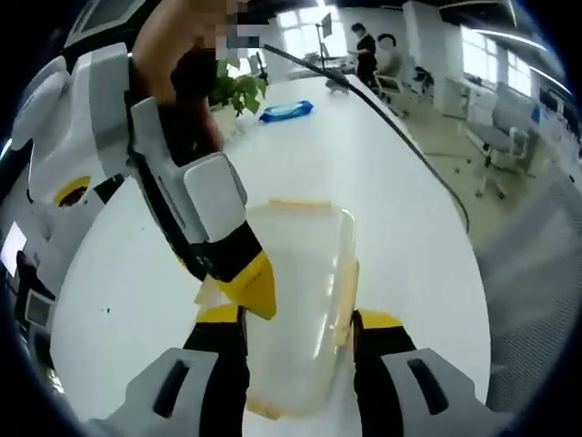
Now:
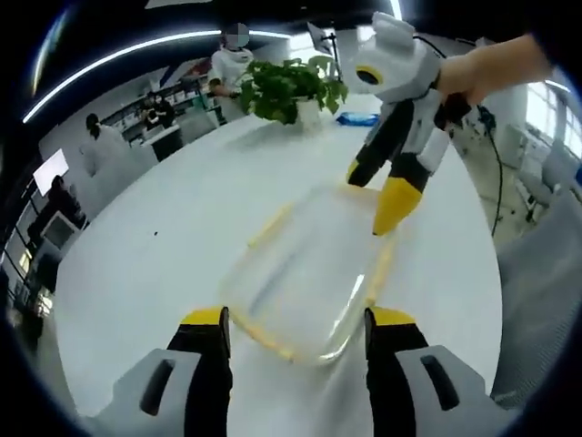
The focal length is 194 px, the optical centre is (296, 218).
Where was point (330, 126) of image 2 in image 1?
[253, 128]
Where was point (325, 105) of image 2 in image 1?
[244, 106]
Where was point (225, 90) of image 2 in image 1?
hidden
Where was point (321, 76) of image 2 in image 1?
[234, 75]
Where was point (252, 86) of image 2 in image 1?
hidden
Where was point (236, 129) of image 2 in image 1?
hidden
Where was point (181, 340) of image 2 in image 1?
on the gripper
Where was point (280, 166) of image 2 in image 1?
hidden
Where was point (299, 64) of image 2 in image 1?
hidden
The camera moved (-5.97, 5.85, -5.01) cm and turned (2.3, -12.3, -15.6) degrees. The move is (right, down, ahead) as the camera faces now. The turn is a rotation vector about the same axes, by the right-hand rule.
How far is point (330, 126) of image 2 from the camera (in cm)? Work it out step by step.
In image 1: (253, 128)
Lens distortion: too large to triangulate
Depth by eye ≈ 65.1 cm
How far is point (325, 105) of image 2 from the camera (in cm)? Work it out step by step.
In image 1: (244, 106)
Lens distortion: too large to triangulate
Depth by eye ≈ 64.5 cm
